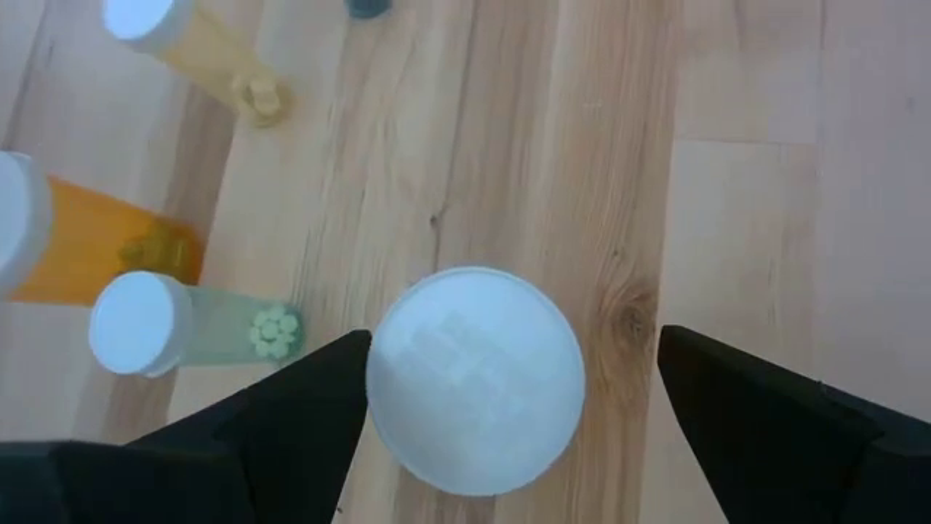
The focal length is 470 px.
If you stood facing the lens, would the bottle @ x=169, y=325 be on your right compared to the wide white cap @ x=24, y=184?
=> no
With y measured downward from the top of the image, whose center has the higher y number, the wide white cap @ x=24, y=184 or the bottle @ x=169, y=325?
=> the bottle
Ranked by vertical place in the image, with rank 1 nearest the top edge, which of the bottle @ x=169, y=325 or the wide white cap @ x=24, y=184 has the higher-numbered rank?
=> the bottle
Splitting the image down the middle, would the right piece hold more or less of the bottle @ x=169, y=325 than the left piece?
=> less
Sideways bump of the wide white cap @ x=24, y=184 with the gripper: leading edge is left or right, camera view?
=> left
